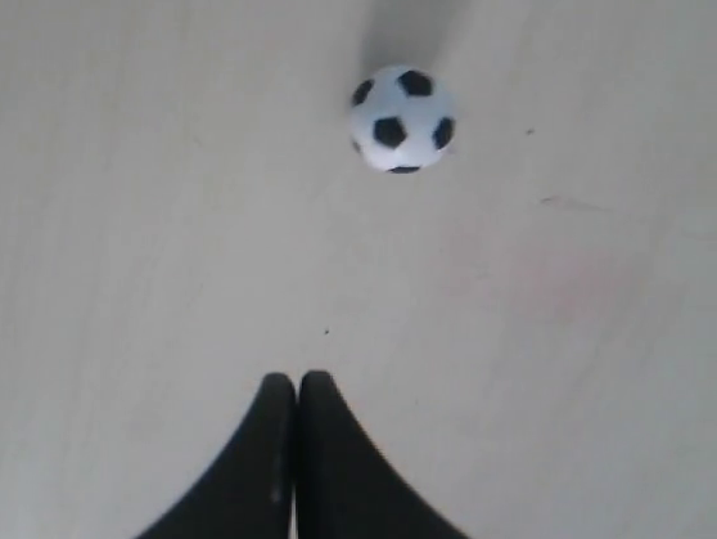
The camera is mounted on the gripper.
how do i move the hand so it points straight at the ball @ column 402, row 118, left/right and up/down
right by 1.3 in; up by 1.6 in
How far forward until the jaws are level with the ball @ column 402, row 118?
3.8 in
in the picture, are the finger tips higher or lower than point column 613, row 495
higher
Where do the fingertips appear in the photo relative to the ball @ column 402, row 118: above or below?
below
